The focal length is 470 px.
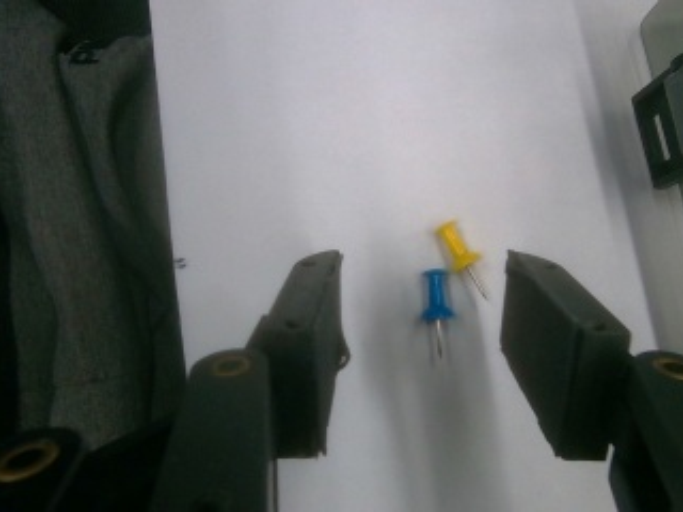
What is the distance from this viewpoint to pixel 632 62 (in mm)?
127

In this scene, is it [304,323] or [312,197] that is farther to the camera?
[312,197]

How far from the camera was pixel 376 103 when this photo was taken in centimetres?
13.2

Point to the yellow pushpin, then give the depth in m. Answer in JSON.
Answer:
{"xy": [457, 248], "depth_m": 0.122}

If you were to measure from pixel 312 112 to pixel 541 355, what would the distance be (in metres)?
0.09

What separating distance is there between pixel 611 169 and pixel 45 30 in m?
0.24

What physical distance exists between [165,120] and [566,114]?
0.11 m

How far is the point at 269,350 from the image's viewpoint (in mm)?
72

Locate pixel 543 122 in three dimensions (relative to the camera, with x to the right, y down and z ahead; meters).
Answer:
(0.057, -0.038, 0.127)

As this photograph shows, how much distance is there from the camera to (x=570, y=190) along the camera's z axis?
0.408ft

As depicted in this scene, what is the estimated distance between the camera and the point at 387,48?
13.3 centimetres

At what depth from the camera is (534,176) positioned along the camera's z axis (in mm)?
126

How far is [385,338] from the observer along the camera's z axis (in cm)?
12.4

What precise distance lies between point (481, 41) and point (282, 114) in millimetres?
61

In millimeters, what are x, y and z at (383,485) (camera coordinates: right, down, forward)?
(11, 60, 120)

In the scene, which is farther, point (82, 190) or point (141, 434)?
point (82, 190)

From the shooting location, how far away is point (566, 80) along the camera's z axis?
0.420ft

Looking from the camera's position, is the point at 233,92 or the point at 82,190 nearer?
the point at 233,92

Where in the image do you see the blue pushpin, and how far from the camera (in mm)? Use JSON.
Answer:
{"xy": [436, 299], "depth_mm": 119}
